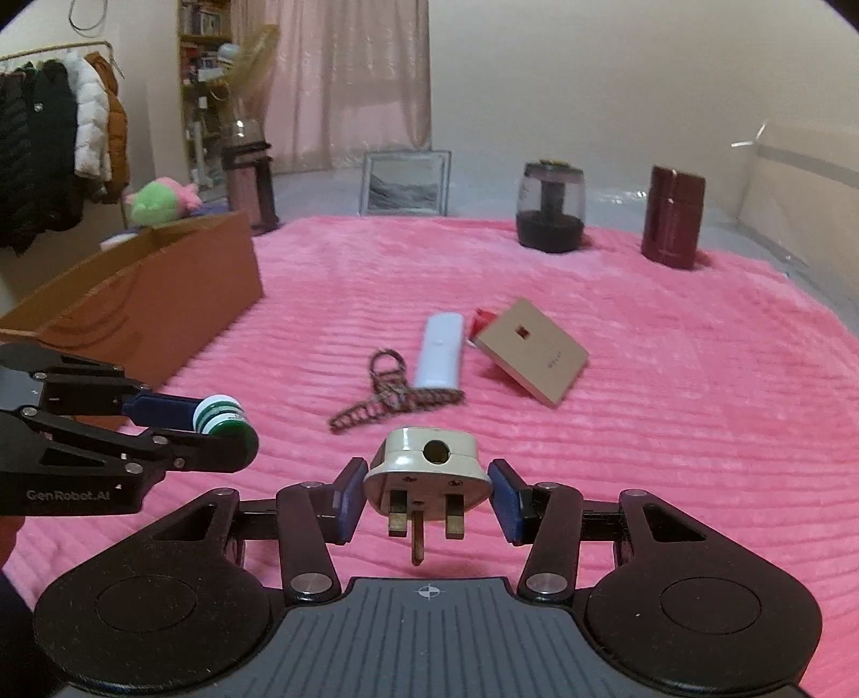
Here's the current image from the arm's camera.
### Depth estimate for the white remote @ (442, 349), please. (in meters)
0.368 meters

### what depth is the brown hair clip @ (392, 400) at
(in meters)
0.324 meters

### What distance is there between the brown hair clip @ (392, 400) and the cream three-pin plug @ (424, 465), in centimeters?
21.0 centimeters

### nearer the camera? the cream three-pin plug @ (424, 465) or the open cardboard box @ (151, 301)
The cream three-pin plug

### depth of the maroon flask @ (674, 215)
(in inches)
22.8 inches

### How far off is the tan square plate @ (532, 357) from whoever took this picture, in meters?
0.341 meters

